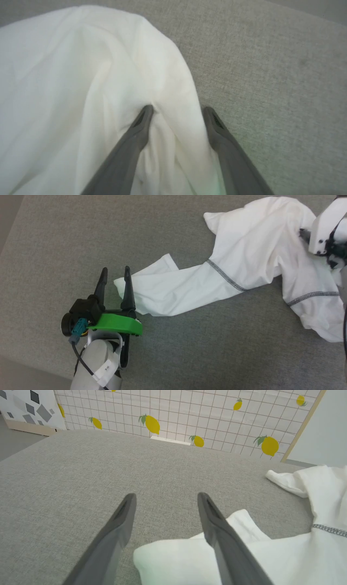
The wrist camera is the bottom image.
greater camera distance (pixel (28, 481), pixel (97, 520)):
Pixel (28, 481)
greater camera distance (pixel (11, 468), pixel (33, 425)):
Pixel (33, 425)
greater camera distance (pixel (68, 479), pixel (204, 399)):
Pixel (204, 399)
